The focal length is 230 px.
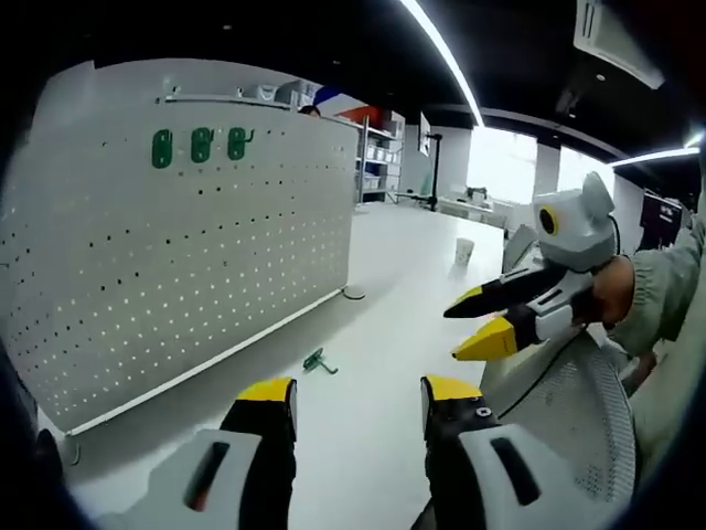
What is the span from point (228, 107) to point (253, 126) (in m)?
0.05

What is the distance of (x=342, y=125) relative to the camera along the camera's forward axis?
1.260ft

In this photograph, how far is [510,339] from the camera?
0.13 m

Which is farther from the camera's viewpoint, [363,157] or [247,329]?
[363,157]

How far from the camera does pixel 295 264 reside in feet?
1.32

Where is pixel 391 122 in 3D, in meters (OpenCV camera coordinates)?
(0.736, -3.162, 4.266)

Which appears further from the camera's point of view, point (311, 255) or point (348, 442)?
point (311, 255)

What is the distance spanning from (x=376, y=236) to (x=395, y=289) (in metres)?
0.47

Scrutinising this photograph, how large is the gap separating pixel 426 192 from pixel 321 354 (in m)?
2.03

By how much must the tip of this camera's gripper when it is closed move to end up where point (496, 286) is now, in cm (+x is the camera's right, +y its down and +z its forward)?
(14.1, -3.4, 7.6)

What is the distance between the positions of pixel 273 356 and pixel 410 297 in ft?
1.12

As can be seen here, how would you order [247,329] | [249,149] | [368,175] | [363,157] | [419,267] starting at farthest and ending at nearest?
[368,175] > [363,157] > [419,267] > [247,329] > [249,149]

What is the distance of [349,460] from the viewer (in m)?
0.20

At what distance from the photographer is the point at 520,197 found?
433.3cm

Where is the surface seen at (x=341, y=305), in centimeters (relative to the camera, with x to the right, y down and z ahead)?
(-3.3, 7.6, 49.5)

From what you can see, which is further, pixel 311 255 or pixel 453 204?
pixel 453 204

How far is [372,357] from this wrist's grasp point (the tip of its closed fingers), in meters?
0.25

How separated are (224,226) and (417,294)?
0.45m

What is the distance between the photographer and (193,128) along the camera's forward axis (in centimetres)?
18.4

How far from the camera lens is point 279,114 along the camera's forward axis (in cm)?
27.2

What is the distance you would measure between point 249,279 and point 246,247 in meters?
0.05

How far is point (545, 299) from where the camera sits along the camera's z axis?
13.3 cm

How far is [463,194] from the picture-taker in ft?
11.77

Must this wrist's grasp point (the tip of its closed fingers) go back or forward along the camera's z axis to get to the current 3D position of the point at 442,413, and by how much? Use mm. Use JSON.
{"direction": "back", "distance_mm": 55}

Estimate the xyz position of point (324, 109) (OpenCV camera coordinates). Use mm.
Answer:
(-545, -2725, 3298)

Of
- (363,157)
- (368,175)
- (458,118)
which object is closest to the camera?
(363,157)

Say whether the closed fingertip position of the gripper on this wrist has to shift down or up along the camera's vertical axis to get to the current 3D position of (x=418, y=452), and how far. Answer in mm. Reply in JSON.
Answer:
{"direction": "down", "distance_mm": 164}
